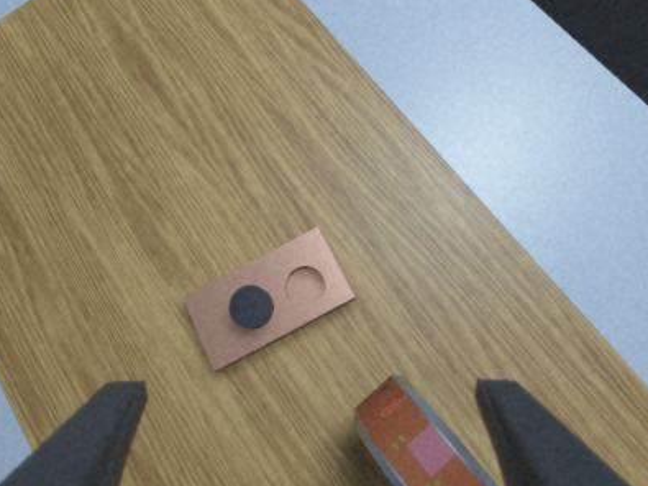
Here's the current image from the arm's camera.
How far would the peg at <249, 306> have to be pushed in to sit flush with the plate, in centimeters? 1
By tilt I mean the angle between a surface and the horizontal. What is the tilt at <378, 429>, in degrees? 46
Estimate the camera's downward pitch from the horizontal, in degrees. 78
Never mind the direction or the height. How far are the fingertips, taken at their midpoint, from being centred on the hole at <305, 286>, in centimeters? 5
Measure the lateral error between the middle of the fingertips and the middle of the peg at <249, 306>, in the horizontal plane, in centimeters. 7
